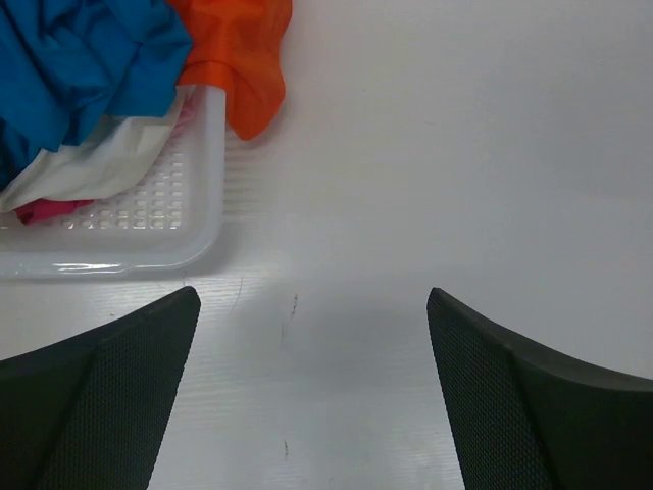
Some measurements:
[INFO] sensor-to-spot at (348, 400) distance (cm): 37.6
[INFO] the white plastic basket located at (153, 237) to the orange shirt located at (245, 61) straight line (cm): 17.7
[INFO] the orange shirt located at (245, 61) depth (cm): 29.9
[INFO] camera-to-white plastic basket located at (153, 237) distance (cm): 36.8
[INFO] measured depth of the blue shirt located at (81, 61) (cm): 26.8
